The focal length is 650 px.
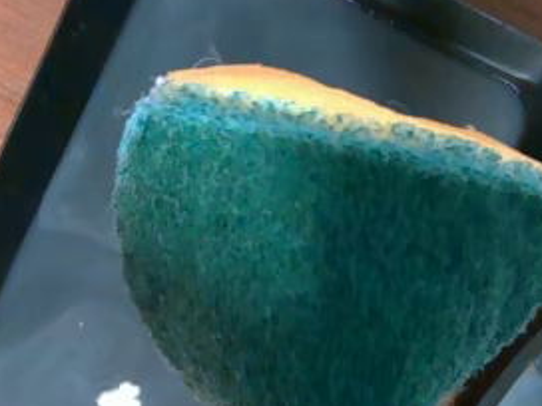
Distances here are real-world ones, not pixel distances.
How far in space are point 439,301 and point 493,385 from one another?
23.2 cm

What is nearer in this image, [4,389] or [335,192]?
[335,192]

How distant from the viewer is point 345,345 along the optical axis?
0.220ft

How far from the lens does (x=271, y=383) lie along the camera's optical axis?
6.8 cm

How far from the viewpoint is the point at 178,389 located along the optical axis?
28.3cm

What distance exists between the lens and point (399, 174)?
6.6cm

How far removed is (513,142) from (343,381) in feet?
0.773

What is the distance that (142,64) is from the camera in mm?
281

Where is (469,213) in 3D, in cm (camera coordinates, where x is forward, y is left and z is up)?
(6.7, -2.1, -0.1)

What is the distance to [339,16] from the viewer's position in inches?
10.98

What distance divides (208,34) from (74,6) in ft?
0.184

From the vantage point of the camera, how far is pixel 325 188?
0.066 meters

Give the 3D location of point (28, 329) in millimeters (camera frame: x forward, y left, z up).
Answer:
(284, 104, -55)

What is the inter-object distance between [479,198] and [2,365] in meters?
0.267

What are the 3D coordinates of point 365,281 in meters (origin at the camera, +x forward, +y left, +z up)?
(0.067, -0.010, -0.008)

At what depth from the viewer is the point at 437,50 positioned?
0.277 meters

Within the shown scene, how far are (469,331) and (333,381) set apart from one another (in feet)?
0.054

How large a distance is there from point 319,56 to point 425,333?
22.4 cm

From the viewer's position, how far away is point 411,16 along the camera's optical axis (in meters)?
0.272

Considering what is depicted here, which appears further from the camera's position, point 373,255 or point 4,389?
point 4,389
